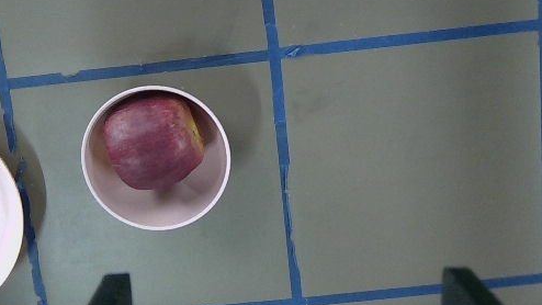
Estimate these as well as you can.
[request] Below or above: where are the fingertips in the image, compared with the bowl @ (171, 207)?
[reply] below
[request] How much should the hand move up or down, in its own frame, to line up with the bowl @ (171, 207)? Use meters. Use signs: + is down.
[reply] 0.064
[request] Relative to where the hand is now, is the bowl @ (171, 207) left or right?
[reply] left
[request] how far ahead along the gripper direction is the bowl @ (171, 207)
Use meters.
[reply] 0.270
